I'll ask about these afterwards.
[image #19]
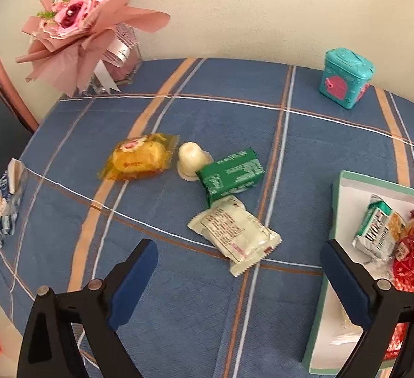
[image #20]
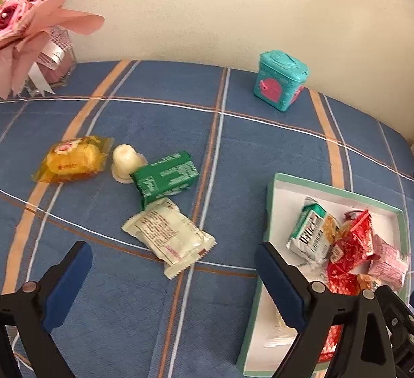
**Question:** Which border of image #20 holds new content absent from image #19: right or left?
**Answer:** right

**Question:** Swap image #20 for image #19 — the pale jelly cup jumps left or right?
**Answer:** right

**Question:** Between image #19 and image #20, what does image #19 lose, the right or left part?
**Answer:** right

